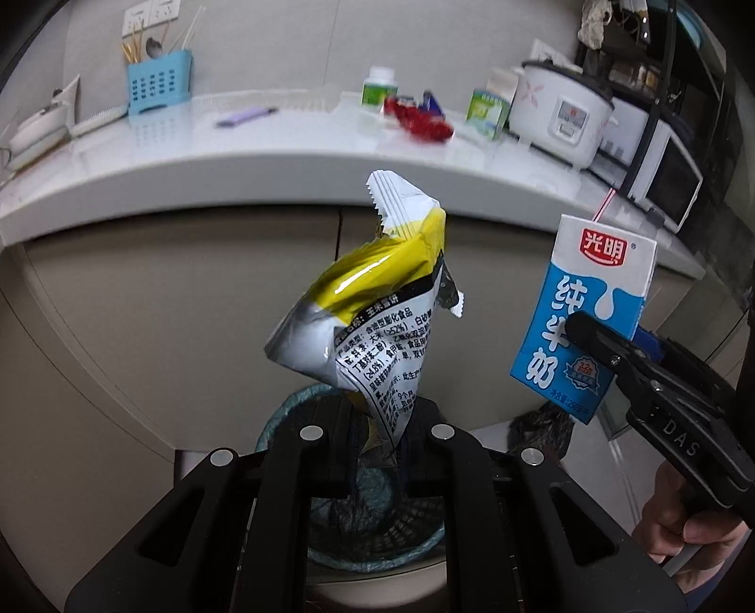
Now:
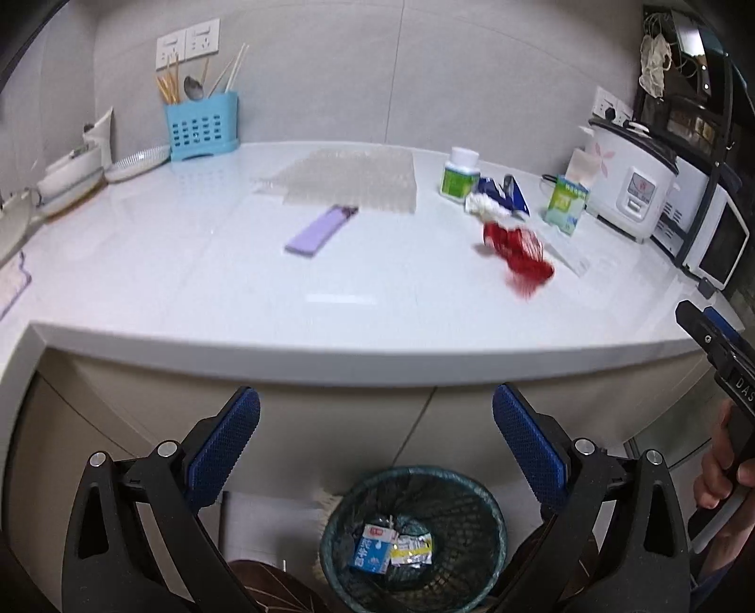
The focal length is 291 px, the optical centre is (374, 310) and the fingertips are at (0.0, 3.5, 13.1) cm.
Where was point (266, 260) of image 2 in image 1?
[194, 130]
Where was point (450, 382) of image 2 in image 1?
[346, 199]
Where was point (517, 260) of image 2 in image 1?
[415, 125]
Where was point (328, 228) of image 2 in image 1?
[250, 114]
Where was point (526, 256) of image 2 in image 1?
[424, 122]
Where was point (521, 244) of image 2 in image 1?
[418, 114]
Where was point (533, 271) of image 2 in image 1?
[431, 131]
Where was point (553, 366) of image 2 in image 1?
[447, 193]
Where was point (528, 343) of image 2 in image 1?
[412, 157]
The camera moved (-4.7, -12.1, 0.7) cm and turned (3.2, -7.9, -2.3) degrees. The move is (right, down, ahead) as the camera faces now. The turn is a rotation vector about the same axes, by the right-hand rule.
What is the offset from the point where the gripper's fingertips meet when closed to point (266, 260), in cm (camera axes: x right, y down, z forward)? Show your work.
Match in image 1: (194, 130)
Lens distortion: too large to triangulate
Depth by eye ≈ 21.7 cm
Right of the camera ≈ -8.5 cm
Down from the camera ≈ -4.0 cm
From the fingertips = (right, down, depth) − fingertips = (-8.5, -4.0, 21.7) − (0.0, 3.5, 13.1) = (-8.5, -7.5, 8.6) cm
Would the fingertips close on that exact spot? no
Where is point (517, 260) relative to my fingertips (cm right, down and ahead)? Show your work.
Match in image 1: (415, 125)
Lens distortion: too large to triangulate
Depth by eye ≈ 23.7 cm
Right of the camera ≈ 12.9 cm
Down from the camera ≈ -4.5 cm
From the fingertips = (right, down, depth) − fingertips = (12.9, -4.5, 23.7) − (0.0, 3.5, 13.1) = (12.9, -8.0, 10.6) cm
Would the fingertips close on that exact spot? no
